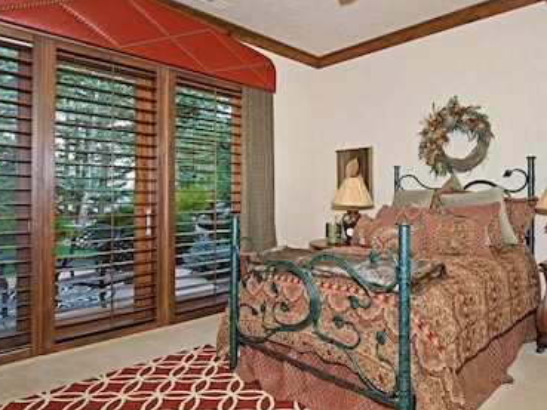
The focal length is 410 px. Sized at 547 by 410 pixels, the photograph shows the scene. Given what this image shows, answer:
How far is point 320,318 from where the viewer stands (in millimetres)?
2271

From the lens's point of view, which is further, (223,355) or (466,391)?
(223,355)

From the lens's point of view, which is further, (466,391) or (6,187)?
(6,187)

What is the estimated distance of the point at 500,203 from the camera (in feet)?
10.9

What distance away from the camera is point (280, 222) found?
17.1ft

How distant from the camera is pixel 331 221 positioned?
549 centimetres

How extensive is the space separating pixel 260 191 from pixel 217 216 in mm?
625

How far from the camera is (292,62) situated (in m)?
5.33

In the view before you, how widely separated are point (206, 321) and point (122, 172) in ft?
5.51

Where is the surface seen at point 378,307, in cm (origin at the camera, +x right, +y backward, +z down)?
(53, -200, 51)

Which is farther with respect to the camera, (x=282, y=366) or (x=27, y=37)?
(x=27, y=37)

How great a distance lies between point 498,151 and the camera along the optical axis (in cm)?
373

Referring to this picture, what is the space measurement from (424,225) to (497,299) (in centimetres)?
90

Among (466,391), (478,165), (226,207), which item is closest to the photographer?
(466,391)

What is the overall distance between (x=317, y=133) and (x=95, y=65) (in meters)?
2.78

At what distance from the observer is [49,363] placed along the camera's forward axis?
3382 mm

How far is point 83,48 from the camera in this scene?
3727 mm

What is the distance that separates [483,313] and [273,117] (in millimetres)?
3497

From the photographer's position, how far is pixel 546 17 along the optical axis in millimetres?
3361

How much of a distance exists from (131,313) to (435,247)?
277 centimetres

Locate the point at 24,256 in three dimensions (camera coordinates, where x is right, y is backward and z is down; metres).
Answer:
(-1.85, -3.47, 0.39)

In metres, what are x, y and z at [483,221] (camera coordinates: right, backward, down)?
(1.73, -3.14, 0.13)

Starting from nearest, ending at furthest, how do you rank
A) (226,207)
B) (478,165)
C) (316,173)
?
(478,165) → (226,207) → (316,173)
